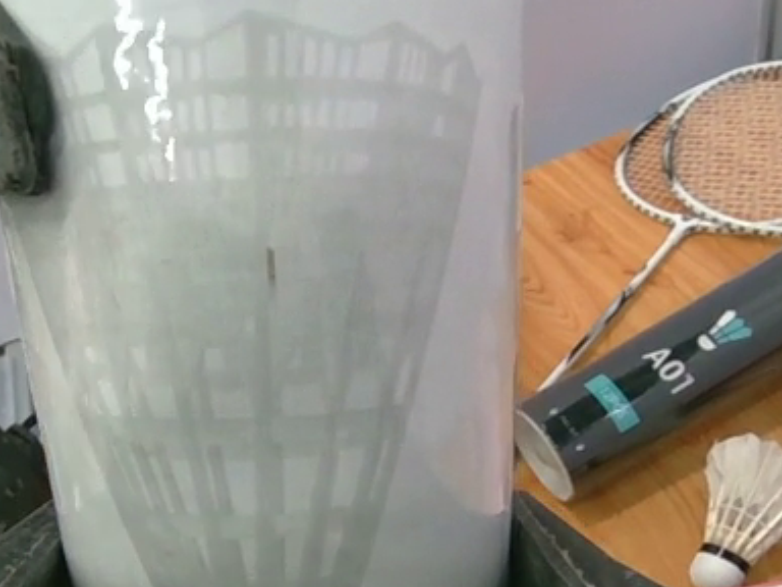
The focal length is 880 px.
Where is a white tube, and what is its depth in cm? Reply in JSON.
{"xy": [261, 251], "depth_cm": 8.3}
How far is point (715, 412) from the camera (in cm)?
54.8
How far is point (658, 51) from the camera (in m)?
0.806
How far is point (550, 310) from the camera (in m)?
0.661
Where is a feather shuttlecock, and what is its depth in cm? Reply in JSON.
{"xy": [772, 494], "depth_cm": 45.7}
